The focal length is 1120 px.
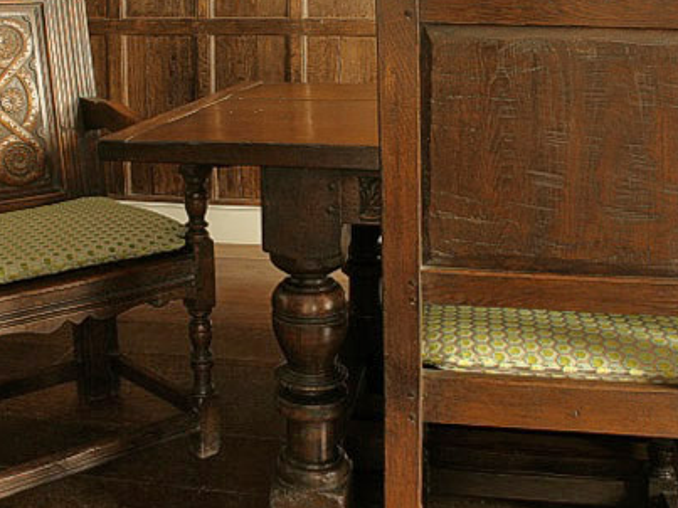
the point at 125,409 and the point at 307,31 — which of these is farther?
the point at 307,31

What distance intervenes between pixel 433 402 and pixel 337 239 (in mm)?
333

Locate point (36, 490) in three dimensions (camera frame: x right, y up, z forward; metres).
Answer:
(-0.65, -0.50, 2.38)

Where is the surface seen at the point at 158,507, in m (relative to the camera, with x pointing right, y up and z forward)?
(-0.37, -0.52, 2.30)

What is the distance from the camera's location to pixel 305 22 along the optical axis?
4.18m

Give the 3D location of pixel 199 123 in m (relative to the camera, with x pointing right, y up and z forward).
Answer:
(-0.26, 0.24, 2.05)

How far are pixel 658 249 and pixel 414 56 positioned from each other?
0.42 m

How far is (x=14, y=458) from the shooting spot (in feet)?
8.28

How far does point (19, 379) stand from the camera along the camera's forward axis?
2608 mm

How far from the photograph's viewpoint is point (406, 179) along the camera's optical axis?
156 centimetres

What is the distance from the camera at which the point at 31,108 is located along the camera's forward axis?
2.58 meters

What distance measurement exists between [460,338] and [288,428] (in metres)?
0.47

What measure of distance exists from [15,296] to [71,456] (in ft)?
1.26

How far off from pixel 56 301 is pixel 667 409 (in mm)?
1164

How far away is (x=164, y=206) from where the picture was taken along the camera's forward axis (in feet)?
14.8

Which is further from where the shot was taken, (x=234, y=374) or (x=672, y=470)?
(x=234, y=374)

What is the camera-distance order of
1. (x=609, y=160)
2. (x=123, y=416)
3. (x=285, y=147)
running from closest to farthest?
1. (x=609, y=160)
2. (x=285, y=147)
3. (x=123, y=416)

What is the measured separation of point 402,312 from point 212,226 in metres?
2.92

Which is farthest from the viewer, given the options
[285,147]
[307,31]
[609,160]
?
[307,31]

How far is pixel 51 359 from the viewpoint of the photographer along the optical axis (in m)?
3.18

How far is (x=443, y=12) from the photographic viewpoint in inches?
58.0

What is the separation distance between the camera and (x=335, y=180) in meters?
1.82
